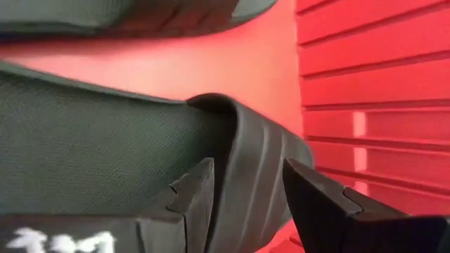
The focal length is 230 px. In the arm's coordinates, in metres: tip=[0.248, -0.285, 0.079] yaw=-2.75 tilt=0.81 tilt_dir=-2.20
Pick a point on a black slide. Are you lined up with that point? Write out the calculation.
Black slide: at (103, 146)
Where the gripper would land if lowered straight down: (228, 163)
Error right in the image: about -0.049 m
Error up in the image: about 0.008 m
Image right, in the arm's axes = (cos(yaw), sin(yaw)) = (cos(-2.75), sin(-2.75)) = (-0.924, -0.382)
Image up, in the arm's axes = (-sin(yaw), cos(yaw)) = (0.382, -0.924)
Move = error right * image right + error up * image up = -0.049 * (-0.924, -0.382) + 0.008 * (0.382, -0.924) = (0.048, 0.011) m
Target = tip + move = (0.248, -0.285) + (0.048, 0.011) = (0.296, -0.274) m
Distance to move = sqrt(0.048^2 + 0.011^2) = 0.049 m
Lined up (within 0.02 m)? 0.049 >= 0.02, so no
